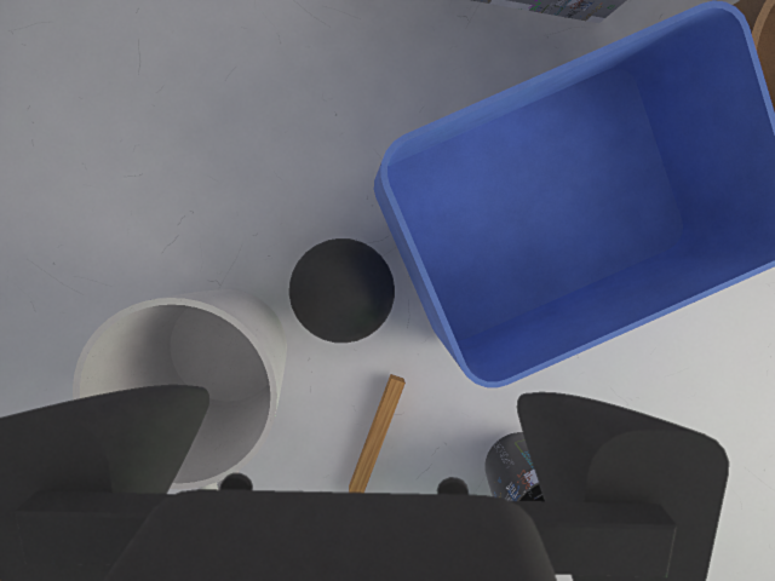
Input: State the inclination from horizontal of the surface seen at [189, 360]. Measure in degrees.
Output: Approx. 0°
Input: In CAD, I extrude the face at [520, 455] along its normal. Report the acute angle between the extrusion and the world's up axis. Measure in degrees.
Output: Approx. 85°
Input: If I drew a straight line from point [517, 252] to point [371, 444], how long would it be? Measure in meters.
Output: Approx. 0.172 meters
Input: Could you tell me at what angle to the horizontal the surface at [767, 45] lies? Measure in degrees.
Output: Approx. 0°
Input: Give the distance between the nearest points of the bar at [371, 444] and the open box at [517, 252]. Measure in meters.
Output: Approx. 0.039 meters
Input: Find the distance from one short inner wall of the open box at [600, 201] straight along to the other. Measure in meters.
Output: Approx. 0.191 meters
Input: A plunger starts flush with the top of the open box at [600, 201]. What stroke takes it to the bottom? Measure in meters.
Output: Approx. 0.093 meters
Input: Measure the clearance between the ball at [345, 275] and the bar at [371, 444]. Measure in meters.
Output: Approx. 0.043 meters
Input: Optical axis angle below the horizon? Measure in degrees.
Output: Approx. 82°
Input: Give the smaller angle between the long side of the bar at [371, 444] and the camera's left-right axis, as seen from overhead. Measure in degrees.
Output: Approx. 70°
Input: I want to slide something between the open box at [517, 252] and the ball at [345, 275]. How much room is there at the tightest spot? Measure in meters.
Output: Approx. 0.012 meters
